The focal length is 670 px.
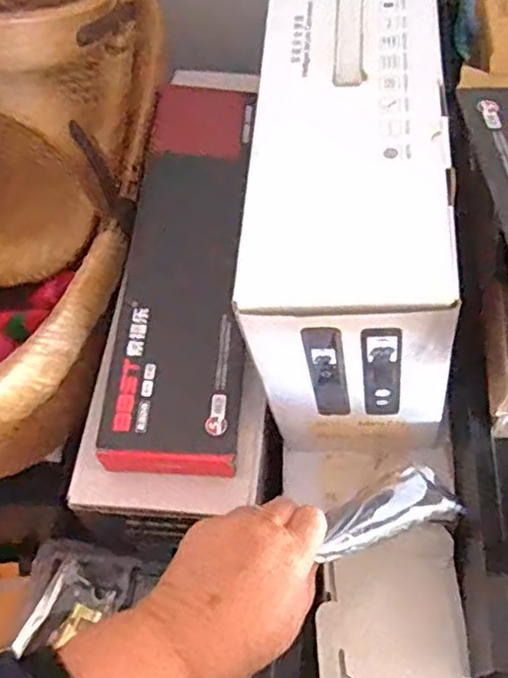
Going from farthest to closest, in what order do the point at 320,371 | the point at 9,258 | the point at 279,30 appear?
1. the point at 9,258
2. the point at 279,30
3. the point at 320,371

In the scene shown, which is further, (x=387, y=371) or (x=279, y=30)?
(x=279, y=30)

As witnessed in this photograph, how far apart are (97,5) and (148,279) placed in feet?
0.722

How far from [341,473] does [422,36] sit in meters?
0.340

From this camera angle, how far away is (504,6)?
1.710 ft

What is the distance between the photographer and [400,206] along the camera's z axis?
0.398 m

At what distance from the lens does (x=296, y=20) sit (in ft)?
1.623

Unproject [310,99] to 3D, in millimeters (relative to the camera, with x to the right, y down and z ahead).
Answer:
(39, -164, 453)

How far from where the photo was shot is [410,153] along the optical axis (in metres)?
0.415

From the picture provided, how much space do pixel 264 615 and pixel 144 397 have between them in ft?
0.663

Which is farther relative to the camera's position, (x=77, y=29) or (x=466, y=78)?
(x=77, y=29)

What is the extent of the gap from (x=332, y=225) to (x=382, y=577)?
0.928 ft

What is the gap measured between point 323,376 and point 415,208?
122mm

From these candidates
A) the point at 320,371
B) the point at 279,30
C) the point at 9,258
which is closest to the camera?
the point at 320,371

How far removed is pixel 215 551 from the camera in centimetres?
38.8

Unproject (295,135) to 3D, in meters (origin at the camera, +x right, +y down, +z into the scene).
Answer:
(0.028, -0.134, 0.437)

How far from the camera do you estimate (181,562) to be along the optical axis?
39.7cm

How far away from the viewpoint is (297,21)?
1.622 feet

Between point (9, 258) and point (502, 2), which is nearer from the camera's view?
point (502, 2)

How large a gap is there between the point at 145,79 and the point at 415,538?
0.498 m

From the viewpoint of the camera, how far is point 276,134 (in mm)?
439

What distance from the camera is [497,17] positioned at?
1.684 ft

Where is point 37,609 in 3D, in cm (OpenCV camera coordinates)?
(-18.8, 23.6, 59.7)
